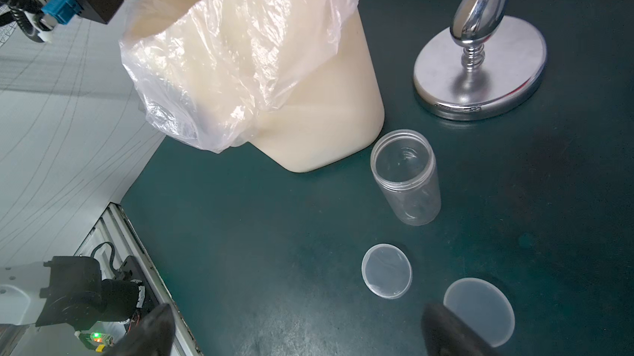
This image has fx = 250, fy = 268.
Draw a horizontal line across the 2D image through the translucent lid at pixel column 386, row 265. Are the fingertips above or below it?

below

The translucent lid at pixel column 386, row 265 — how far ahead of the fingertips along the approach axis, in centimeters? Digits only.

15.9

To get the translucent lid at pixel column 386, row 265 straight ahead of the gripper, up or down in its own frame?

down

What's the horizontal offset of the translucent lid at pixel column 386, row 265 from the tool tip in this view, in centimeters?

right by 10.3

